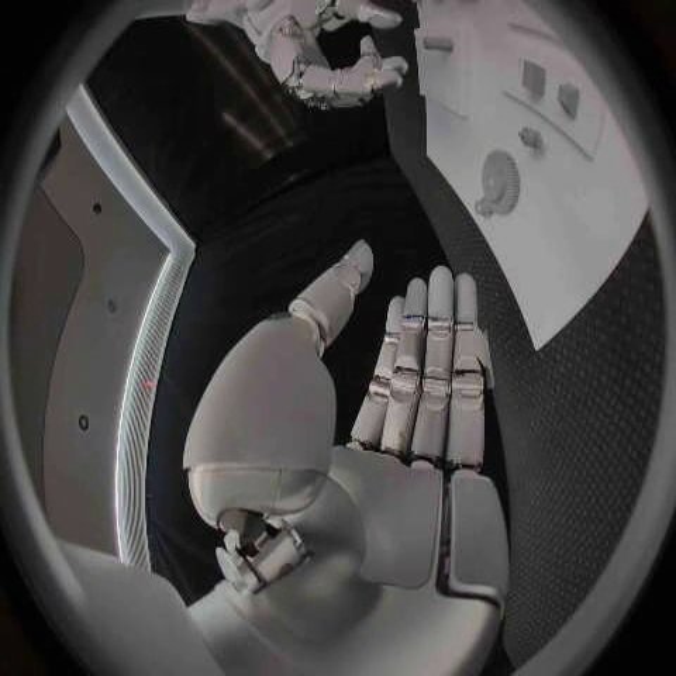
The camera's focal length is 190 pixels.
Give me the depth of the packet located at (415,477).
I don't see any packet in this image.
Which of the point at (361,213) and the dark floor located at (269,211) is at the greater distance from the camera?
the dark floor located at (269,211)
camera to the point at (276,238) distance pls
1.171 m
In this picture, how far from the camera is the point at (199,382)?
0.934 m
